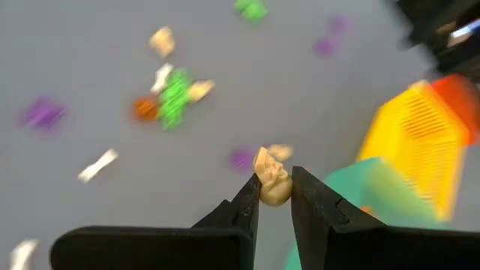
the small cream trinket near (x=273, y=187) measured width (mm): 12
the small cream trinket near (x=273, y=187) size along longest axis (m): 0.023
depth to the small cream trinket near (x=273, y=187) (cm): 9.7
